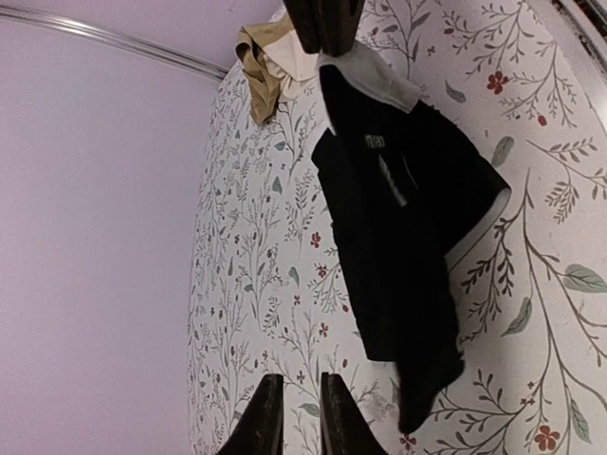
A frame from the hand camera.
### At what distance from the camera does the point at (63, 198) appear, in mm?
about 538 mm

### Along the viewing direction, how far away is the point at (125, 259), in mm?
about 593 mm

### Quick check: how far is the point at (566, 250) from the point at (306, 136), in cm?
about 31.3 cm

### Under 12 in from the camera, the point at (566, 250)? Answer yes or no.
yes

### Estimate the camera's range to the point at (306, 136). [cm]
about 39.0 cm

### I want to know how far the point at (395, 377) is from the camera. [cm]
about 21.9 cm

